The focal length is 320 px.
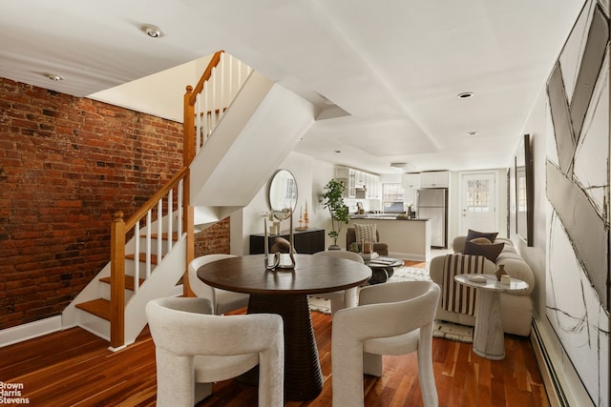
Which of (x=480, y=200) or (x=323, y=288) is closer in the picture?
(x=323, y=288)

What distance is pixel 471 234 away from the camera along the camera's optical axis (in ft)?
17.9

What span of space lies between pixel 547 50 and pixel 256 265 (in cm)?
250

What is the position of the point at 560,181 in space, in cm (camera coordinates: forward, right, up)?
(196, 157, 13)

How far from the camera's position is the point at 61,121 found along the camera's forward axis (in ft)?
10.6

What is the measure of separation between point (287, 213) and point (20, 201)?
372 centimetres

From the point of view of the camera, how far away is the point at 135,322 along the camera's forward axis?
9.79ft

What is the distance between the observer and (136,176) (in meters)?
3.94

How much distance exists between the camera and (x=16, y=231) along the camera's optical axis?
296 cm

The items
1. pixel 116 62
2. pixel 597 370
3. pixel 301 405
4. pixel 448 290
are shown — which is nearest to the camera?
pixel 597 370

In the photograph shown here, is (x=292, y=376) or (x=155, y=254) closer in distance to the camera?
(x=292, y=376)

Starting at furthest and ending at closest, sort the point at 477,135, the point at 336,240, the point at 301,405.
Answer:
the point at 336,240 → the point at 477,135 → the point at 301,405

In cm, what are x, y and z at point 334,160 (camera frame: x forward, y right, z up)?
(757, 69, 102)

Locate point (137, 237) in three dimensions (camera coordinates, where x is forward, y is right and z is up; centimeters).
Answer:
(305, -160, -33)

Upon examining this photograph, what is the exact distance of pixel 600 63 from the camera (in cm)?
135

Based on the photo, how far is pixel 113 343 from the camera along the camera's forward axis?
9.21 feet

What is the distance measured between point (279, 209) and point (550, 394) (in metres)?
4.63

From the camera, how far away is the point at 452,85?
2.76 metres

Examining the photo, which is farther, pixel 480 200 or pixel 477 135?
pixel 480 200

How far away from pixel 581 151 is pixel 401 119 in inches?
87.5

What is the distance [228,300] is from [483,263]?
2.47m

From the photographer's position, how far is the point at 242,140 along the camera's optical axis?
317 centimetres

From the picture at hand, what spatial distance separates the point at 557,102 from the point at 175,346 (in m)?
2.70
